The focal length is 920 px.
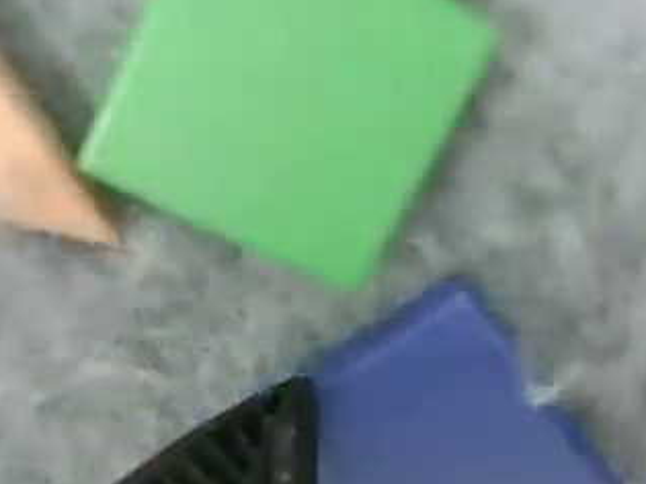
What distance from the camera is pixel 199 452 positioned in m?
0.107

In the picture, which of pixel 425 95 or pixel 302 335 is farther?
pixel 302 335

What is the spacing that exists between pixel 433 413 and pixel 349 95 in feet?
0.139

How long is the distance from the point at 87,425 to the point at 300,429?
1.23 inches

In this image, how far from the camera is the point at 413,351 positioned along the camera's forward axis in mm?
112

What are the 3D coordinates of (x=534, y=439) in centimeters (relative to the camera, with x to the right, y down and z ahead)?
(2.7, 2.5, 11.7)

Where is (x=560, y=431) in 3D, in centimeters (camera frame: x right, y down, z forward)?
(3.0, 2.4, 11.7)

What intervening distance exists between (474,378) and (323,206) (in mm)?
30

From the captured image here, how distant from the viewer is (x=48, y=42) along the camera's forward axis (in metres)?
0.105

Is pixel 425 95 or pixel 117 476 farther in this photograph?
pixel 117 476

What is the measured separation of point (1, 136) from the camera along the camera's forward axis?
0.336ft

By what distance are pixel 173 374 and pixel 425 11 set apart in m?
0.057

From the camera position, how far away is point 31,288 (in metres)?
0.116

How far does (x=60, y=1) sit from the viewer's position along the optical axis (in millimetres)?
103

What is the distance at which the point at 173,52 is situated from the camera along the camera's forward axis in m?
0.097

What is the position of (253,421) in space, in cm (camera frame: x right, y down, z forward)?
(-0.8, 2.2, 11.2)

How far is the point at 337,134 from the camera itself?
10.0 cm

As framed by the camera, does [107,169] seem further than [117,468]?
No

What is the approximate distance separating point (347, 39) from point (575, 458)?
0.201 ft

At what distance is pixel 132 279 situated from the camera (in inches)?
4.56
